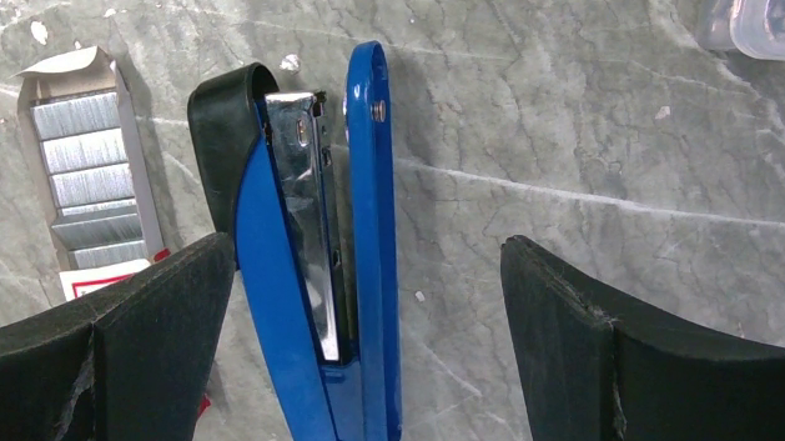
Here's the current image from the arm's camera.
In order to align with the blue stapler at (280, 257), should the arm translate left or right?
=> The answer is left.
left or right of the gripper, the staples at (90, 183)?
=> Left!
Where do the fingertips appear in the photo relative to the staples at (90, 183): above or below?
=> In the photo, the fingertips are below the staples at (90, 183).
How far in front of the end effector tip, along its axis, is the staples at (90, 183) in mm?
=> About 44 mm.
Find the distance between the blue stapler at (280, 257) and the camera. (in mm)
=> I'd say 178 mm.
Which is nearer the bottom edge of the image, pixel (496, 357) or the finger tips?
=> Pixel (496, 357) is nearer the bottom of the image than the finger tips.
